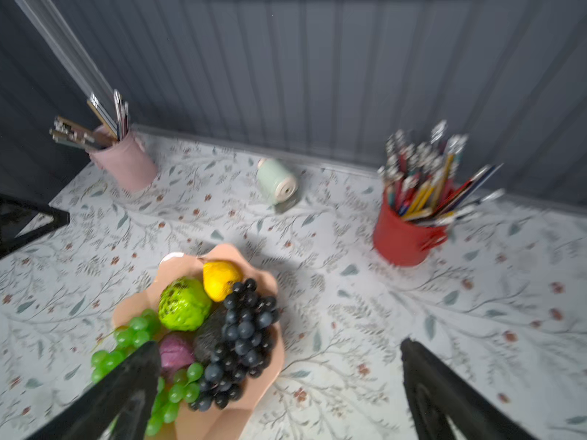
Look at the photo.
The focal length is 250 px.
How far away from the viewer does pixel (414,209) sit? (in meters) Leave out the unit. 0.319
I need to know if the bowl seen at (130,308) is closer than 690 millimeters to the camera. Yep
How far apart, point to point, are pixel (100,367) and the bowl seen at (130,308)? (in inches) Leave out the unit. 3.2
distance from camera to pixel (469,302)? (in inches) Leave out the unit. 14.8
